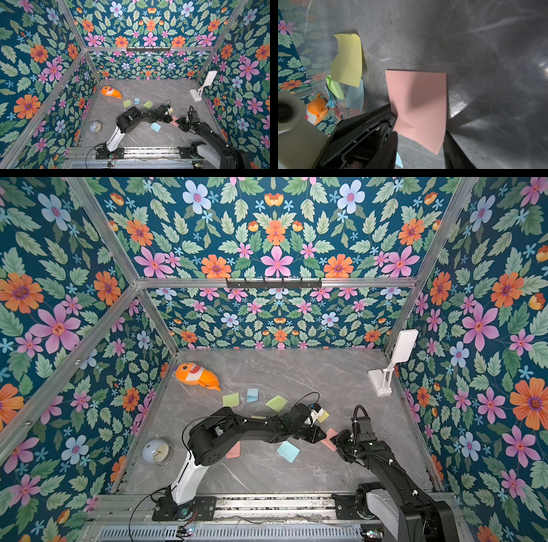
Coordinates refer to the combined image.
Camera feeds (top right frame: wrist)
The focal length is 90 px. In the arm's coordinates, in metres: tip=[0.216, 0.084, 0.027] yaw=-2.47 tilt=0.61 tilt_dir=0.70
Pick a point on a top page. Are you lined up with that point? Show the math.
Top page: at (417, 93)
Spot straight below the gripper: (426, 124)
Error right in the image ≈ -0.014 m
Error up in the image ≈ 0.033 m
Image right, in the arm's axes = (cos(yaw), sin(yaw)) = (cos(-2.47), sin(-2.47)) = (-0.783, -0.622)
Image up, in the arm's axes = (-sin(yaw), cos(yaw)) = (0.622, -0.783)
Move = error right × image right + error up × image up = -0.014 × (-0.783, -0.622) + 0.033 × (0.622, -0.783) = (0.031, -0.017) m
Target = tip + move = (0.216, 0.084) + (0.031, -0.017) = (0.247, 0.067) m
Distance to move = √(0.031² + (-0.017)²) = 0.035 m
Lined up (within 0.02 m)? 0.035 ≥ 0.02, so no
